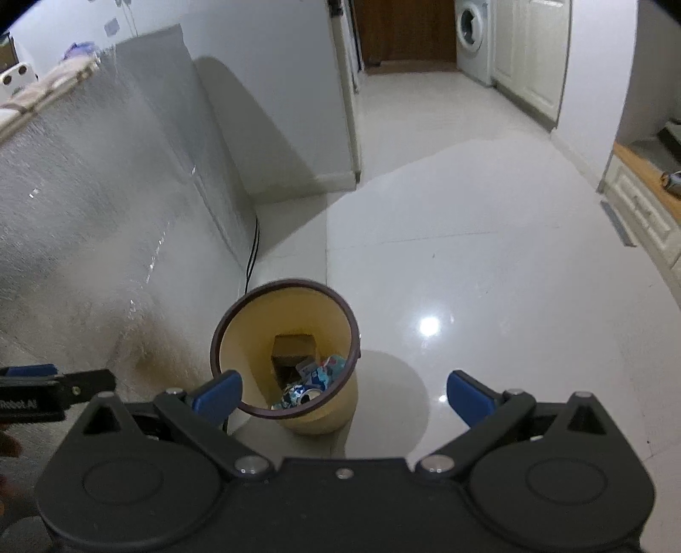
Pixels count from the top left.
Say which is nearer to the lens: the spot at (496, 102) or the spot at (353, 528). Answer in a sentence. The spot at (353, 528) is closer to the camera.
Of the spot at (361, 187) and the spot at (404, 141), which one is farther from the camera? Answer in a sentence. The spot at (404, 141), it's more distant.
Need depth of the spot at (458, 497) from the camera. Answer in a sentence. It's 4.4 centimeters away.
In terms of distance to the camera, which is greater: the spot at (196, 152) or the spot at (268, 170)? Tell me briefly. Farther: the spot at (268, 170)
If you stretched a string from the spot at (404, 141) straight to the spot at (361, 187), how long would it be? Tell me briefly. Estimated: 42.8 centimeters.
